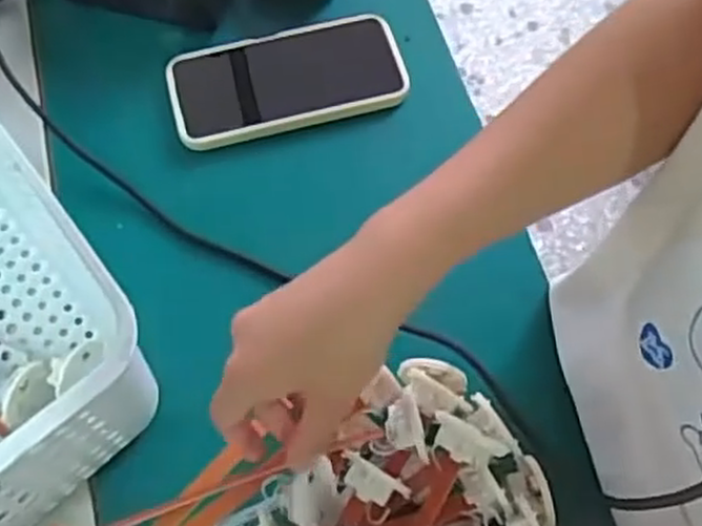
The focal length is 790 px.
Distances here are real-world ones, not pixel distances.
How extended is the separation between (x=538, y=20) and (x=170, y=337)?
4.137 feet

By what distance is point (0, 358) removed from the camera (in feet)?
1.57

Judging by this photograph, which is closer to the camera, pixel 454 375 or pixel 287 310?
pixel 287 310

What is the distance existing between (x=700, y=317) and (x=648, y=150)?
74 mm

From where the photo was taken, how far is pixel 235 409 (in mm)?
372

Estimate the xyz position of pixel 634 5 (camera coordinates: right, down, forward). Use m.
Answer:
(0.123, -0.112, 0.345)

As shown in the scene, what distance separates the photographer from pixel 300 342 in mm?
348

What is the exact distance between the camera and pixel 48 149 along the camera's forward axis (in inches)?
20.85

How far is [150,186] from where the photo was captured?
544 mm

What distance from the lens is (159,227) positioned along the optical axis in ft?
1.73

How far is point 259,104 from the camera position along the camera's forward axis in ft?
1.81

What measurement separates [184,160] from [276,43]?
113mm

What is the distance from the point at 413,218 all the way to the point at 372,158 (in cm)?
24.9

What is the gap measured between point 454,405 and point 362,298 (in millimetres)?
112

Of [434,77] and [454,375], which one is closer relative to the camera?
[454,375]

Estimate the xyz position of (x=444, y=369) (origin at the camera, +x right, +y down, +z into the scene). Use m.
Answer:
(0.052, 0.059, 0.452)

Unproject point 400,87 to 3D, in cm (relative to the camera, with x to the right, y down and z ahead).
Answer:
(3.5, -12.5, 56.0)

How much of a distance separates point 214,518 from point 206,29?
0.35m

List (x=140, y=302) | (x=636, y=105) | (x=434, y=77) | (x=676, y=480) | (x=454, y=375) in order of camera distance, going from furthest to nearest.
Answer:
(x=434, y=77) → (x=140, y=302) → (x=454, y=375) → (x=676, y=480) → (x=636, y=105)

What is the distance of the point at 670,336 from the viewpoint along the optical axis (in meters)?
0.35

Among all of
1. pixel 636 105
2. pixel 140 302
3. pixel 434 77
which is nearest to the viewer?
pixel 636 105

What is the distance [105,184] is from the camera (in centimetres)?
53.3
